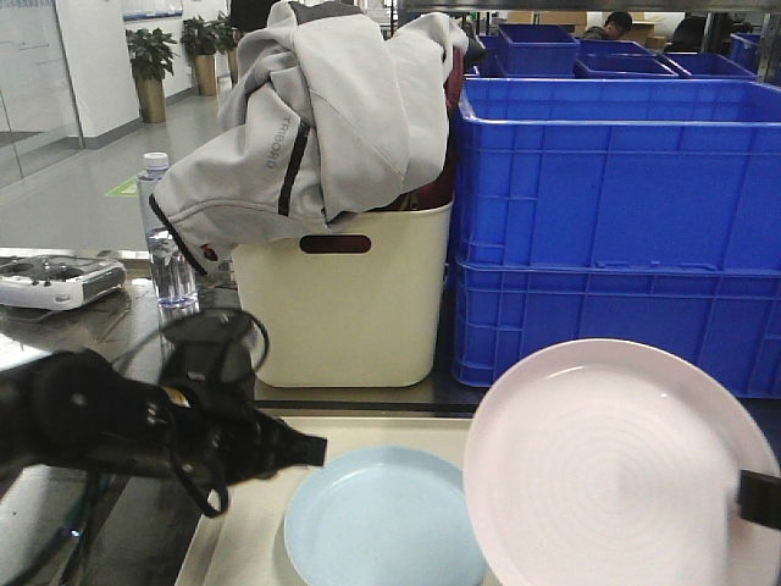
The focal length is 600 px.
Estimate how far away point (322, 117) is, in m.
0.508
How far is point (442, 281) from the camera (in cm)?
68.3
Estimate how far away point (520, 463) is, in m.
0.392
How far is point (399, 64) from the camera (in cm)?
60.1
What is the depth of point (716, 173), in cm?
61.2
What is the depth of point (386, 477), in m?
0.597
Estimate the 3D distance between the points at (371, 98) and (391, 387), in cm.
34.5
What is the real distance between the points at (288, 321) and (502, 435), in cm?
34.5
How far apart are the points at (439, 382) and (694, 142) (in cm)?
38.9
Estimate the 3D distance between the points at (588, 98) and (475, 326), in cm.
41.3
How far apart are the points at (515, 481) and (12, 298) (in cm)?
80.3
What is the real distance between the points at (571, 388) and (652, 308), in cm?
32.6
